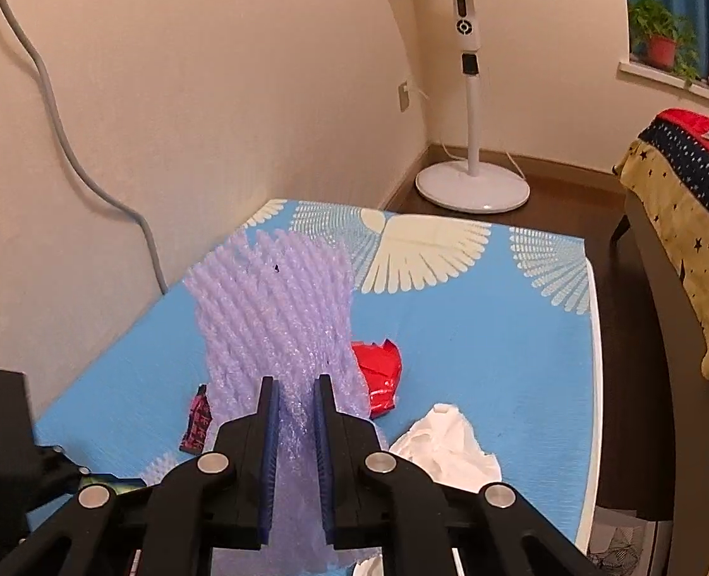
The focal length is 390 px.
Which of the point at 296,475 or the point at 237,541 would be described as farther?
the point at 296,475

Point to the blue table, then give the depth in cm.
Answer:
[517, 387], 29.2 cm

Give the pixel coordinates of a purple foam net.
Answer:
(278, 324)

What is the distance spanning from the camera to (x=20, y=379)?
13.0 centimetres

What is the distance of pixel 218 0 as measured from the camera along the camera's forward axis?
0.384m

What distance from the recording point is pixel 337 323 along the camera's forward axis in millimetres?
152

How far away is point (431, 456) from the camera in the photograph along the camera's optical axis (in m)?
0.224

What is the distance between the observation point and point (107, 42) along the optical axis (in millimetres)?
269

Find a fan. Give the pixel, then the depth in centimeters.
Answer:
(466,40), 94.4 centimeters

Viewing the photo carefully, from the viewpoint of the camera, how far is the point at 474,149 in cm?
117.8

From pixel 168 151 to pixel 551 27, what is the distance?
1.274 metres

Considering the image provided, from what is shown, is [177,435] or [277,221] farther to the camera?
[277,221]

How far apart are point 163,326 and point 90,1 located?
1.181 ft

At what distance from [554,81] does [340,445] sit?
143.1 centimetres

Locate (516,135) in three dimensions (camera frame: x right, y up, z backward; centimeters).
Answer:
(61.2, 55.3, -126.7)

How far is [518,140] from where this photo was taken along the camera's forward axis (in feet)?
4.187

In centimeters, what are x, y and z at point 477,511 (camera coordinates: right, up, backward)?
(2.7, -4.4, -6.7)

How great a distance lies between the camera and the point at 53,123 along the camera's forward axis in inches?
9.74

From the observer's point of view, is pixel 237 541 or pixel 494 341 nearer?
pixel 237 541

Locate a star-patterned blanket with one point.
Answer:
(706, 292)

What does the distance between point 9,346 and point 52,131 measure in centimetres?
20.4

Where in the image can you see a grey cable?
(42,71)
